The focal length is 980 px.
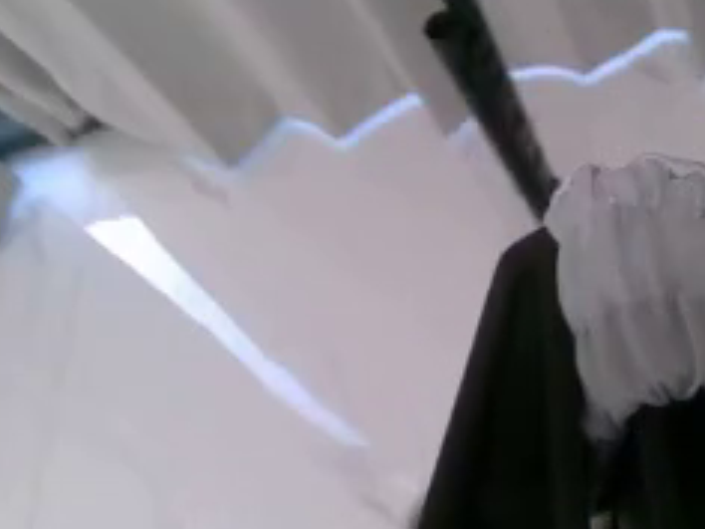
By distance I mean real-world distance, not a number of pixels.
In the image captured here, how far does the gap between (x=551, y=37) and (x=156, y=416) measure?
85.2cm

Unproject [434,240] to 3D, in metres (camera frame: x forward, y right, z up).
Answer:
(1.513, 0.133, 0.037)

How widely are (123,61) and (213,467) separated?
628 mm

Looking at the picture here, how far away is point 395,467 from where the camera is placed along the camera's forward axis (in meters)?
1.362

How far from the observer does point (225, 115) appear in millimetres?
1685

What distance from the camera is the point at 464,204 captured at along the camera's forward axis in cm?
152.1

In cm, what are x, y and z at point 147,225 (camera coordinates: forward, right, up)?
(178.1, -34.7, 6.7)

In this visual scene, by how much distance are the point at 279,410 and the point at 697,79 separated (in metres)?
0.811

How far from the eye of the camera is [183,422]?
1556mm

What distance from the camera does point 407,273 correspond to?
4.941 ft

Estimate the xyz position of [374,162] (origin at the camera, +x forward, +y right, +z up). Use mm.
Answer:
(1636, 45, 168)

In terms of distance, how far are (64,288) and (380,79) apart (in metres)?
0.673

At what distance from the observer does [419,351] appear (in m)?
1.433

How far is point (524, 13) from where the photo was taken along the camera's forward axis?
4.791ft

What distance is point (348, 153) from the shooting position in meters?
1.668

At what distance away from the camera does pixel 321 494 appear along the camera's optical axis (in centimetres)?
139.1
